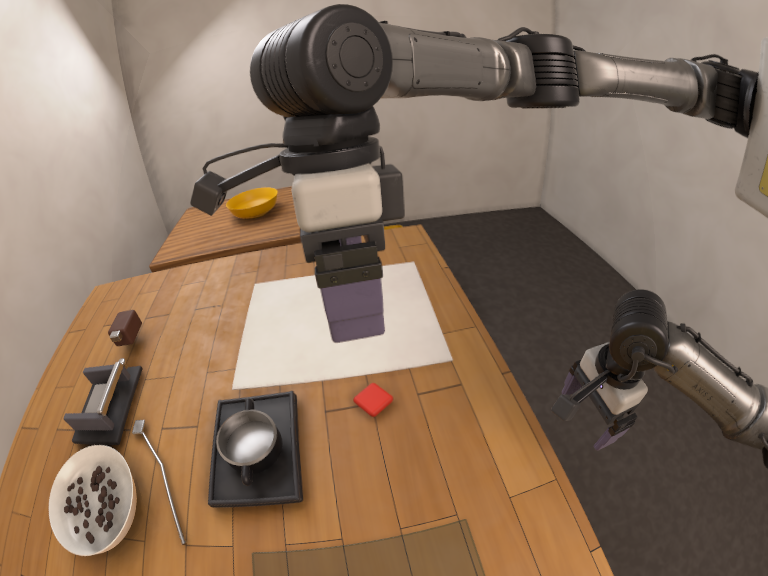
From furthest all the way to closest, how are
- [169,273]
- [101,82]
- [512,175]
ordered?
1. [512,175]
2. [101,82]
3. [169,273]

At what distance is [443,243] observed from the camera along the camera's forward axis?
7.896 feet

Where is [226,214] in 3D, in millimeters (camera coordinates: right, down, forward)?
(-802, -374, 1617)

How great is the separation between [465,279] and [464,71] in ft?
6.063

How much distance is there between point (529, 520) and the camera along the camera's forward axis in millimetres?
376

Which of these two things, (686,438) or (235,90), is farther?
(235,90)

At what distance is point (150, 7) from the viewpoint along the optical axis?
1344mm

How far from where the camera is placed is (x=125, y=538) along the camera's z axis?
33.7 centimetres

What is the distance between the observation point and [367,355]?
0.648 meters

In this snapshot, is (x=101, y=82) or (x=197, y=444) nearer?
(x=197, y=444)

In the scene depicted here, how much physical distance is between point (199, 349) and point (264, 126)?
1.884 m

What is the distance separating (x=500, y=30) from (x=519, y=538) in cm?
274.7

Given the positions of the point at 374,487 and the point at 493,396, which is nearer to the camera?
the point at 374,487

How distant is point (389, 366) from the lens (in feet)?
2.045

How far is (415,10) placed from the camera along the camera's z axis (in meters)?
1.761

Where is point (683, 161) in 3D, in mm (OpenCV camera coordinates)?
(1612, -681, 1285)

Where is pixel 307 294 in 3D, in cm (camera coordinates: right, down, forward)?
(-18.2, 1.5, 81.0)

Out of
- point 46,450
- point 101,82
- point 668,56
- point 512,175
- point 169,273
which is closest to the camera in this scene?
point 46,450

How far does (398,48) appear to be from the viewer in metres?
0.202

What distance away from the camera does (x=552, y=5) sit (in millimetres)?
1788

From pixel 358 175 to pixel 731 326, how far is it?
204.0 centimetres

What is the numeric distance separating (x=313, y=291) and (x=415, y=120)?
189.6 centimetres

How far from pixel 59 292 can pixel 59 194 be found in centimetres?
45.3
